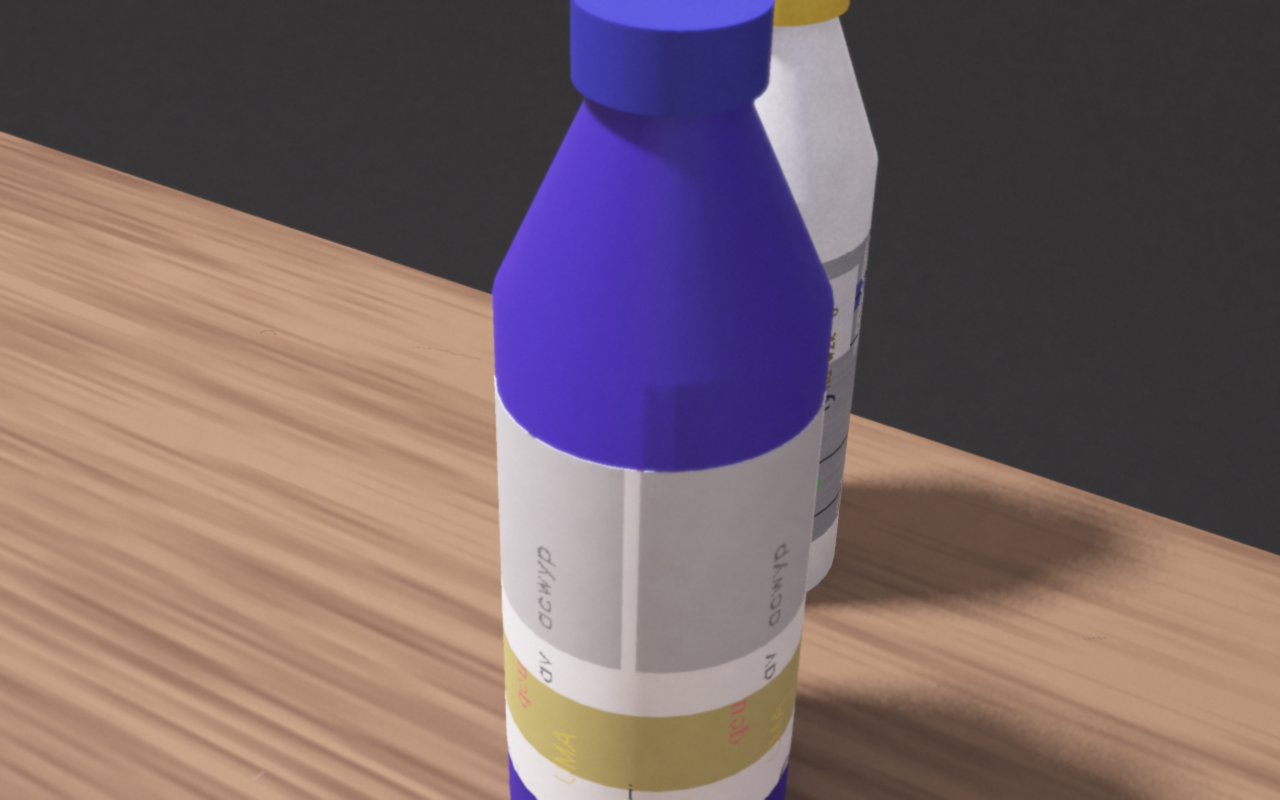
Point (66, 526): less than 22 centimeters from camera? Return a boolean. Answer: False
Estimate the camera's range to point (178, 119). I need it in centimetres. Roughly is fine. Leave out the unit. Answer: 251
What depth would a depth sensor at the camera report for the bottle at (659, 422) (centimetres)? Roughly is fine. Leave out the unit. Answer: 25
